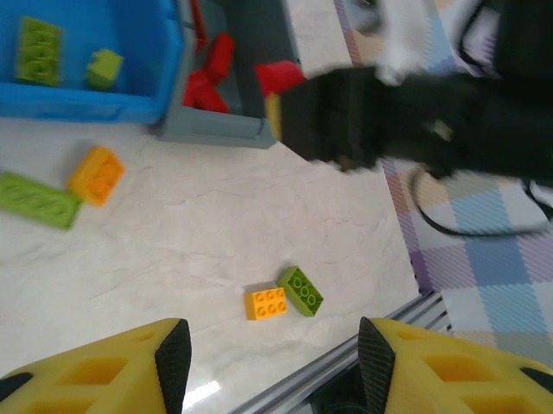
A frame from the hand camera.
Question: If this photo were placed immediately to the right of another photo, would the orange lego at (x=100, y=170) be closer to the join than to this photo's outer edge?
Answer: yes

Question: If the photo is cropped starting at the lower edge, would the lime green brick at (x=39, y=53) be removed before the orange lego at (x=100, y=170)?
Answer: no

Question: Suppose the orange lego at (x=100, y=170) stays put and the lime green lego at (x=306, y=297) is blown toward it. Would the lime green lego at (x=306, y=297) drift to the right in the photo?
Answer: no

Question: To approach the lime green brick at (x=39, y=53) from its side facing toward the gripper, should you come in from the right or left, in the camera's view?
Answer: right

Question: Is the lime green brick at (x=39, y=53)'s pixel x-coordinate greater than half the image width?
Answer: no

